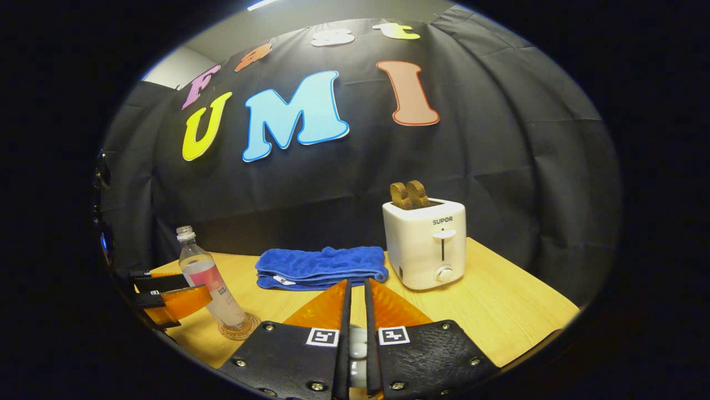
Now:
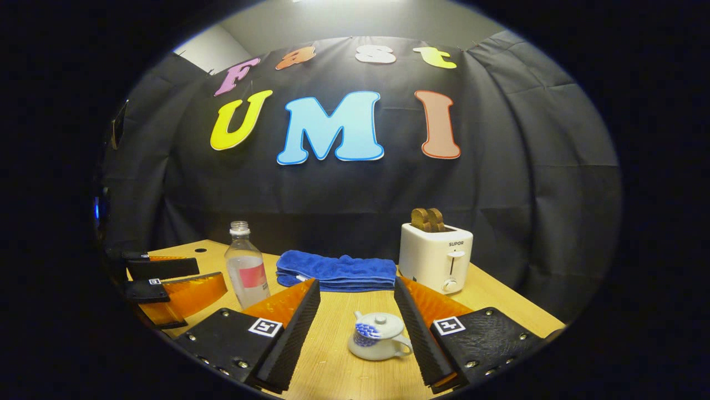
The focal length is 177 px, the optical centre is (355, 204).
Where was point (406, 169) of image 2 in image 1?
[379, 143]
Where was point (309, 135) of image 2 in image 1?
[269, 126]
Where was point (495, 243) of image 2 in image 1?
[497, 213]
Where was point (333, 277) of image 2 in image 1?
[310, 274]
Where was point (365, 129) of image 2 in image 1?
[326, 108]
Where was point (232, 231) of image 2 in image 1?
[181, 235]
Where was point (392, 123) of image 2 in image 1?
[355, 97]
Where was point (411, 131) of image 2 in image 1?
[378, 102]
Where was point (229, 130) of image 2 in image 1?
[197, 138]
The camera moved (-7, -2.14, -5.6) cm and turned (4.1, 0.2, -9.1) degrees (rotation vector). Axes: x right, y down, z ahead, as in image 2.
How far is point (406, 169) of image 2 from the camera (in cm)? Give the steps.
Same point in image 1: (379, 143)
Lens distortion: too large to triangulate
Depth: about 52.8 cm
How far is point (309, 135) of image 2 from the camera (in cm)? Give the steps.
Same point in image 1: (269, 126)
Lens distortion: too large to triangulate
Depth: about 52.8 cm
